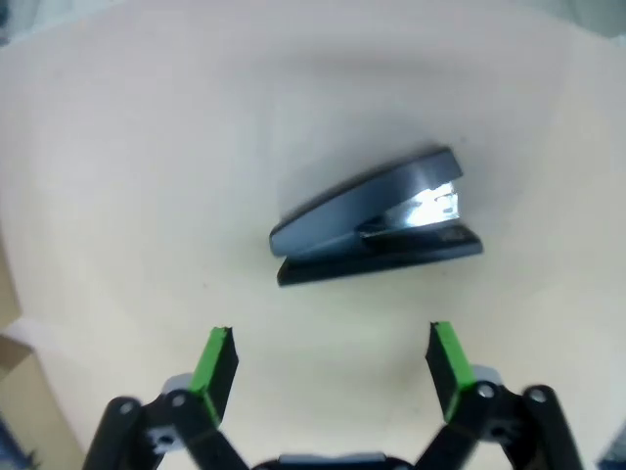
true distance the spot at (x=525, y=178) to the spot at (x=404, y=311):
12.2 cm.
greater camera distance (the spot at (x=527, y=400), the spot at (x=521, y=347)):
The spot at (x=521, y=347).
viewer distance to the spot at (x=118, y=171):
22.4 cm.
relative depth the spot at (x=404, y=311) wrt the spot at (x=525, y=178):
3.8 cm.
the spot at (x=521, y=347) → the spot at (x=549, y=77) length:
19.8 cm.
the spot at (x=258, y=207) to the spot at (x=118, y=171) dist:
11.0 cm.
